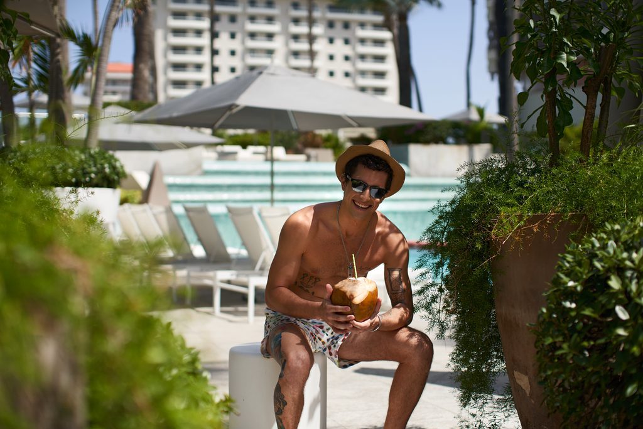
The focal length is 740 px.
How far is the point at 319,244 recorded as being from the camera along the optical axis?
3379mm

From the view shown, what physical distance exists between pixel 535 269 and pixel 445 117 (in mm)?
25622

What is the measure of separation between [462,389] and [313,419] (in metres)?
0.66

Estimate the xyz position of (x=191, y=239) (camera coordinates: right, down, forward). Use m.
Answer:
(-2.63, 0.51, 15.06)

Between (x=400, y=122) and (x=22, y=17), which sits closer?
(x=22, y=17)

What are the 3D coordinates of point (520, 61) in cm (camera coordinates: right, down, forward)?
(81, -63, 303)

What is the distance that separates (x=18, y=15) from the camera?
11.0ft

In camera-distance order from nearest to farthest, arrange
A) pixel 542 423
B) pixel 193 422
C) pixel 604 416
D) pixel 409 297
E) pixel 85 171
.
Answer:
pixel 193 422
pixel 604 416
pixel 542 423
pixel 409 297
pixel 85 171

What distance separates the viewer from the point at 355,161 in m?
3.38

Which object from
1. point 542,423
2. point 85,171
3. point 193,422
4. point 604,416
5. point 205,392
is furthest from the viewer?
point 85,171

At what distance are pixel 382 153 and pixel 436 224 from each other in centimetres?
43

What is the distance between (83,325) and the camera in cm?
105

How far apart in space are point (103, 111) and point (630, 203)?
6.24ft

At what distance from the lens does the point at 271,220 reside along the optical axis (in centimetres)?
754

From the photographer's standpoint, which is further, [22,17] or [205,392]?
[22,17]

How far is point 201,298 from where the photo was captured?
28.2 feet

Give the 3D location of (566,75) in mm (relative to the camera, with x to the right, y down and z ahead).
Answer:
(1046, -592, 3162)

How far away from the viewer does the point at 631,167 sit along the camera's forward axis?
2539 mm

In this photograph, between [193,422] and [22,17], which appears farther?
[22,17]

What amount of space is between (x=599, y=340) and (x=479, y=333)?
107 cm

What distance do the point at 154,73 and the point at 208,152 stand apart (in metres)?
21.3

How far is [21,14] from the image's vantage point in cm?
316

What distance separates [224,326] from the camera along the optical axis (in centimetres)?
677
